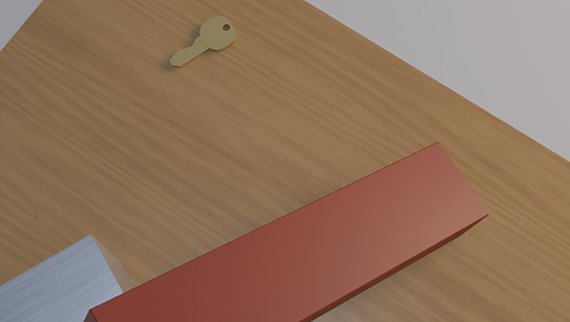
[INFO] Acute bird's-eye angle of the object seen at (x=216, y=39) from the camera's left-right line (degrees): 35 deg
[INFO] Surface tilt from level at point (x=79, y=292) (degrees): 0 deg
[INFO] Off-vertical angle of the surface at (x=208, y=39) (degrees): 90 deg
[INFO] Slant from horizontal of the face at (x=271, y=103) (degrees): 0 deg
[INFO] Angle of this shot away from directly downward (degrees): 16 deg
